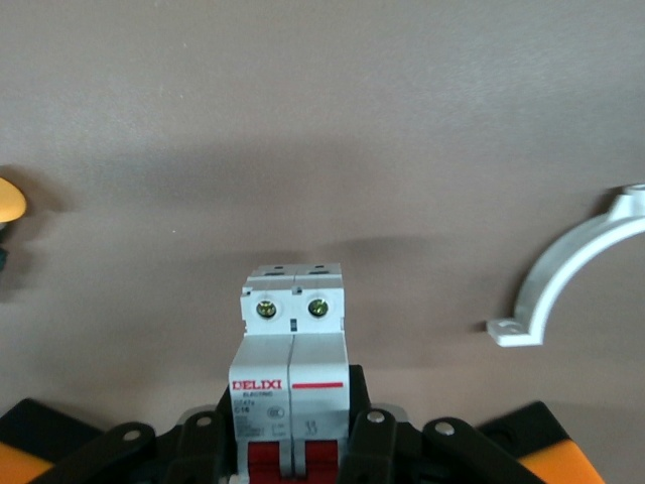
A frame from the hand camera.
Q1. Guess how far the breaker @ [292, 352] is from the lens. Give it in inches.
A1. About 5.1 in.

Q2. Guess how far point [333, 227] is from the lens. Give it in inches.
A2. About 8.2 in.

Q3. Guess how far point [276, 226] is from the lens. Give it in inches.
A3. About 8.3 in.

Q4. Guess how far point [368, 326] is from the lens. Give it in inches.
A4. About 8.8 in.

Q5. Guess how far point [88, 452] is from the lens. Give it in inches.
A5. About 4.0 in.

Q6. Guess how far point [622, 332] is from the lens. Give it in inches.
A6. About 8.6 in.

